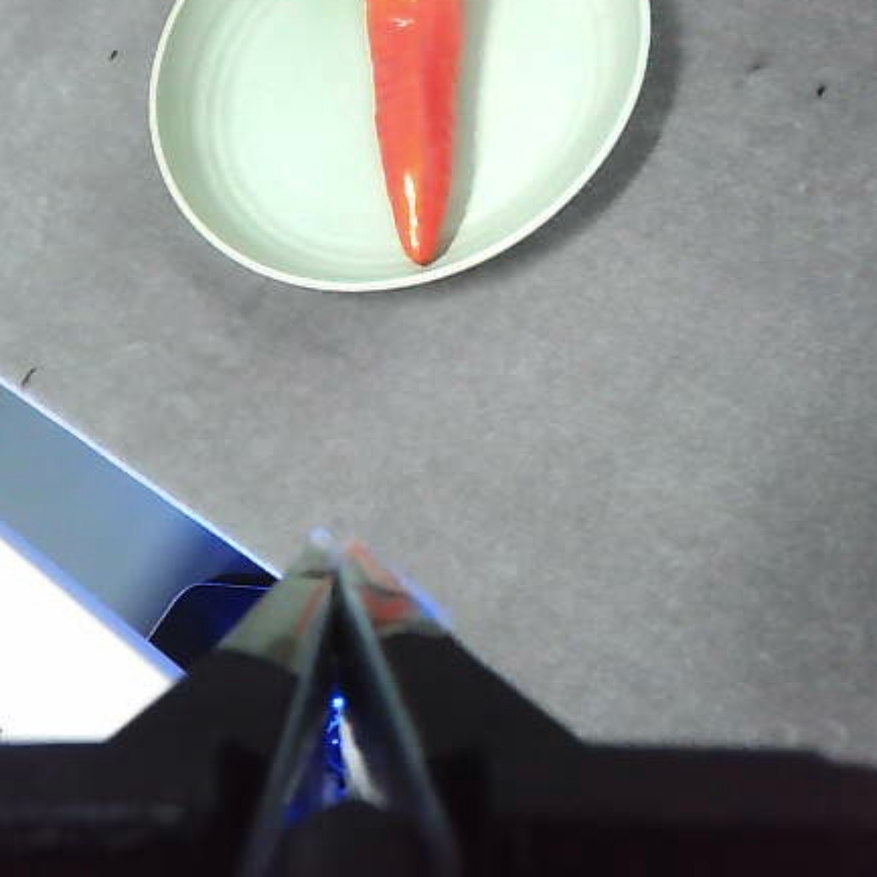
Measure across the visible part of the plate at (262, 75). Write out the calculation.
Actual size ≈ 19.9 cm
Opposite edges: (150, 98), (634, 98)
Apparent size = 634 - 150 = 484 px
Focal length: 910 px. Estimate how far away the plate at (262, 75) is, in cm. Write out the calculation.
Distance from the camera = focal length · actual size / apparent size = 910 · 19.9 / 484 = 37.4 cm
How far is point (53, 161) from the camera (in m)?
0.42
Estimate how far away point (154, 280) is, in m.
0.39
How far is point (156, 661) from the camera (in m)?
0.34
